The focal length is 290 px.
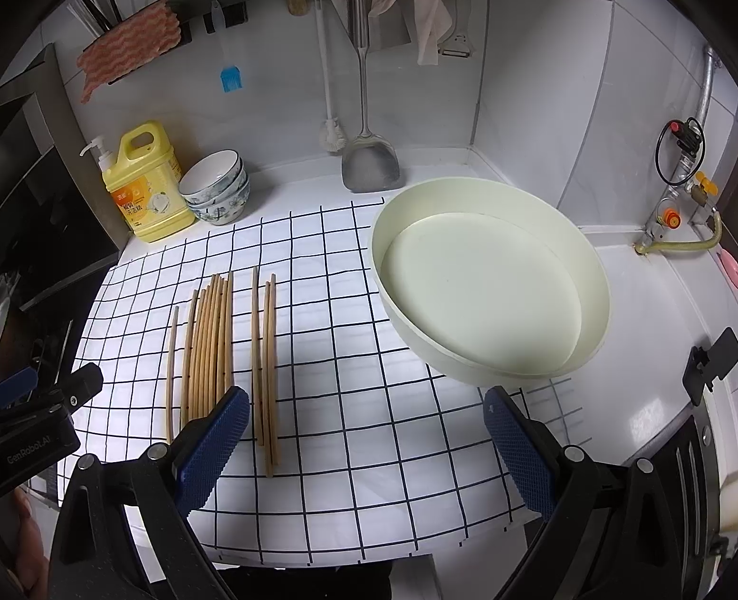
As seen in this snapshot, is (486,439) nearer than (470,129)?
Yes

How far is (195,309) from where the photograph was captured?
13.71 inches

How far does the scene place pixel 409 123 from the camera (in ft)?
1.540

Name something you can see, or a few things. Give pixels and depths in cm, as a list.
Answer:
- big cream basin [598,295]: 26.9 cm
- checked cloth [365,419]: 26.4 cm

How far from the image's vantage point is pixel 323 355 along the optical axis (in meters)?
0.306

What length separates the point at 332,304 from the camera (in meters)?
0.344

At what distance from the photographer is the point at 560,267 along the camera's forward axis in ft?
1.119

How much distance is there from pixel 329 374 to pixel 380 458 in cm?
10.1

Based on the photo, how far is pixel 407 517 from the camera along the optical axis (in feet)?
0.664

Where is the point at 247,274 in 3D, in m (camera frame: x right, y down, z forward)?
(-0.167, -0.037, 0.380)

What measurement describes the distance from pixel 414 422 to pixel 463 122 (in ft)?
1.750

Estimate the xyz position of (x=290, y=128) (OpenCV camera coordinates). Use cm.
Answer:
(-13.6, -30.1, 43.5)

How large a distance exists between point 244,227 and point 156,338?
214 millimetres

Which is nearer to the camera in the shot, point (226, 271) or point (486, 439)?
point (486, 439)

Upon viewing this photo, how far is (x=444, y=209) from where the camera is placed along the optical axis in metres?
0.395

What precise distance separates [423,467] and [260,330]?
0.234 metres

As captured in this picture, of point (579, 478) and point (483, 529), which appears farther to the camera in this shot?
point (483, 529)

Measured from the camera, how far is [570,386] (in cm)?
26.8
